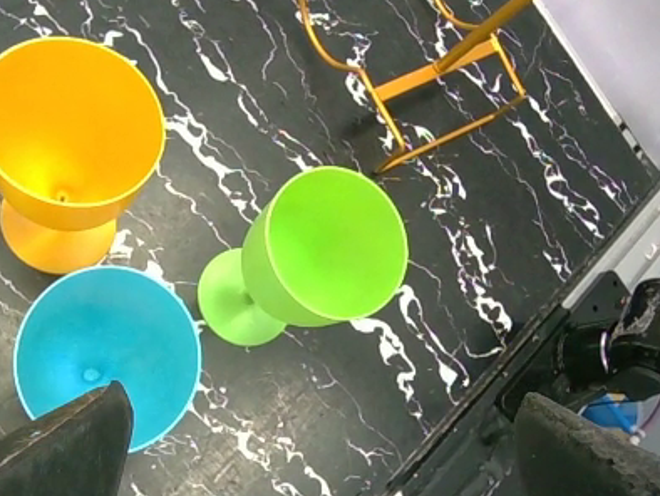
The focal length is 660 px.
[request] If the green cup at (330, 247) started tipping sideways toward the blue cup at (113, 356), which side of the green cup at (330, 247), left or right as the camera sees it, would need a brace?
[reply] Left
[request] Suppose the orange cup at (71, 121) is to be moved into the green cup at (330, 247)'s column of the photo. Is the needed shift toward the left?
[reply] No
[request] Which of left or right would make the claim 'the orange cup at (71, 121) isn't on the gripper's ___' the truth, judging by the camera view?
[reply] Right
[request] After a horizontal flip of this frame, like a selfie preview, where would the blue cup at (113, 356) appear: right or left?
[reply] Right
